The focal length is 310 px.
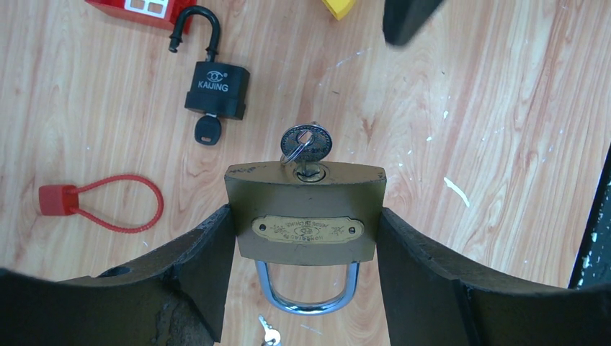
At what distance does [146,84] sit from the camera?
33.2 cm

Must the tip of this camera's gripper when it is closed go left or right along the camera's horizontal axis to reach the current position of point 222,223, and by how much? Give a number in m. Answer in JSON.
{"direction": "left", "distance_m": 0.032}

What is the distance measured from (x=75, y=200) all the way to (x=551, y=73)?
1.624 feet

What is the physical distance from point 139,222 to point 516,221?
37.8cm

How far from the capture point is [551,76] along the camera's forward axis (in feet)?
0.882

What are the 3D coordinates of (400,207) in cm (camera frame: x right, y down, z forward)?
(8.4, 2.9, 29.4)

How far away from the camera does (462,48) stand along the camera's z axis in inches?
11.02

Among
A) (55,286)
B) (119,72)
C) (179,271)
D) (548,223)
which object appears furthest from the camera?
(119,72)

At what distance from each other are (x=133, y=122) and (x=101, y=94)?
51mm

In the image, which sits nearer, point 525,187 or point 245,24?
point 525,187

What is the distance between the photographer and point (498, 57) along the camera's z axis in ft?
0.903

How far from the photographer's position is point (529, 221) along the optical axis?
0.905 ft

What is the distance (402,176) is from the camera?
11.52 inches

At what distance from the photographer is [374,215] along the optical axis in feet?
0.439

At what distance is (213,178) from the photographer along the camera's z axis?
324 millimetres

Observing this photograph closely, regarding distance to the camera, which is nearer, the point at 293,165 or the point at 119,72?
the point at 293,165

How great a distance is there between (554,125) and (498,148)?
0.162 ft

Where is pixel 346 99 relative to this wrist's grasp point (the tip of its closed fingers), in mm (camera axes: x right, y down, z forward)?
(35, -90, 149)

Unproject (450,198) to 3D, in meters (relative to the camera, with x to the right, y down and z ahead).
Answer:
(0.129, 0.021, 0.286)

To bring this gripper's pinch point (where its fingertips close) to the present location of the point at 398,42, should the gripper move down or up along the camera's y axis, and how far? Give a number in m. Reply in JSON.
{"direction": "up", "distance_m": 0.059}

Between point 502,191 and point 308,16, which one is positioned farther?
point 308,16

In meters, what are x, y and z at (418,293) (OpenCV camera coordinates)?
(0.031, 0.034, 0.088)

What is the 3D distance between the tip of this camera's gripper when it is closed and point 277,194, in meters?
0.027

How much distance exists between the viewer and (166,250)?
9.2 cm

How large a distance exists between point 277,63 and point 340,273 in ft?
0.711

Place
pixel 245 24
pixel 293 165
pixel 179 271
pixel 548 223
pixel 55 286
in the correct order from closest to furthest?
1. pixel 55 286
2. pixel 179 271
3. pixel 293 165
4. pixel 548 223
5. pixel 245 24

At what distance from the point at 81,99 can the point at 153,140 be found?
10.1cm
